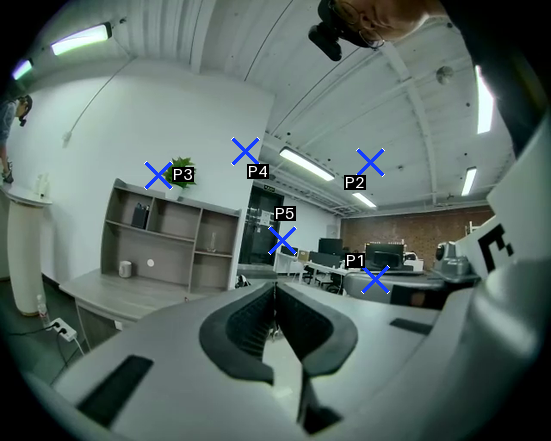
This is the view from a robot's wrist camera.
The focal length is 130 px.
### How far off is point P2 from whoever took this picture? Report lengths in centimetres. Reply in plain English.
Point P2 sits 214.8 cm from the camera.

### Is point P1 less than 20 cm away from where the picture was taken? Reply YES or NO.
YES

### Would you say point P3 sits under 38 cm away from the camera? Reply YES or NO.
NO

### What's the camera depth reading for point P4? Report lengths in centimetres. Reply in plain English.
The distance from the camera to point P4 comes out to 104.2 cm.

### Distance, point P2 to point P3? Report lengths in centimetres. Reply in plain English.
Between point P2 and point P3, the distance is 321.5 cm.

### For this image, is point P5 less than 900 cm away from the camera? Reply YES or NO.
YES

